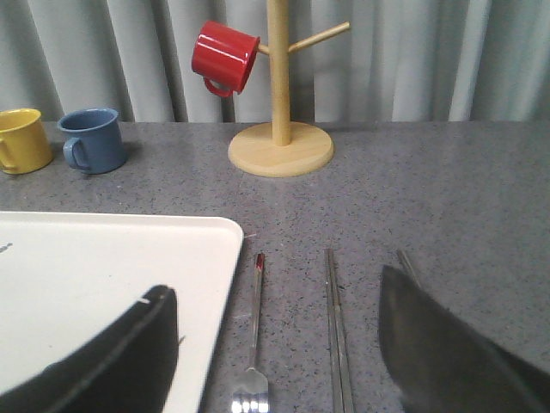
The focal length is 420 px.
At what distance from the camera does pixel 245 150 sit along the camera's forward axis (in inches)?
22.81

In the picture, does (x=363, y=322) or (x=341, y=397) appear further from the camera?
(x=363, y=322)

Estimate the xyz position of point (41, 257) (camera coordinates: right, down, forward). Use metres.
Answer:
(-0.231, 0.061, 0.428)

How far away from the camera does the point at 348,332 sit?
340mm

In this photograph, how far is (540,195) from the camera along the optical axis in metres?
0.48

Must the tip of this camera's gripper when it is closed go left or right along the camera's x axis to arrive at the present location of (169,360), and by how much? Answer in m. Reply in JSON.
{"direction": "left", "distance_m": 0.029}

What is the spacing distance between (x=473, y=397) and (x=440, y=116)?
2.186 ft

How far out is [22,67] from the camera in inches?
27.34

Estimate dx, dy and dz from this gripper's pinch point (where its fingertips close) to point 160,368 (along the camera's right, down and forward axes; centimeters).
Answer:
(-2.9, 0.9, -1.6)

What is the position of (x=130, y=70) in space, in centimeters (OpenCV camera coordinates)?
(-22.1, -19.6, 66.1)

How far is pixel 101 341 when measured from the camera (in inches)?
3.34

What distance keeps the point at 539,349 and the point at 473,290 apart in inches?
2.58

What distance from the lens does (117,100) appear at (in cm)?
71.4

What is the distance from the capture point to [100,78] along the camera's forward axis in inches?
27.07

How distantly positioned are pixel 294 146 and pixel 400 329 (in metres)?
0.49

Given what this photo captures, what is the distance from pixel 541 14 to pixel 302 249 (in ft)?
1.56

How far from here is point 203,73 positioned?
527mm

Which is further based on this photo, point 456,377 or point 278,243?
point 278,243

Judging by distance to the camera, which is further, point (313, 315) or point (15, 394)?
point (313, 315)

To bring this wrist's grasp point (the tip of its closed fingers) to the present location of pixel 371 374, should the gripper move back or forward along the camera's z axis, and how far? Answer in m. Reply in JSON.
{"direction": "forward", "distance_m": 0.193}

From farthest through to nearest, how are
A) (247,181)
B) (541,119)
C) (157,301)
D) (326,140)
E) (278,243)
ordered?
1. (541,119)
2. (326,140)
3. (247,181)
4. (278,243)
5. (157,301)

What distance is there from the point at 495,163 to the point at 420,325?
0.52 meters

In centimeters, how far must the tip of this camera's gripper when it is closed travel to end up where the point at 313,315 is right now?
25.0

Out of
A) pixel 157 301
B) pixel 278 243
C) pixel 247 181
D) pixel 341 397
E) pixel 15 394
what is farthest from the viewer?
pixel 247 181

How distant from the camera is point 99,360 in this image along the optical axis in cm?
7.8

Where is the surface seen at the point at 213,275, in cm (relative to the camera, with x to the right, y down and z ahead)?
(-5.5, 7.4, 39.6)

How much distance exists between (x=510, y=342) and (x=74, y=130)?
19.97 inches
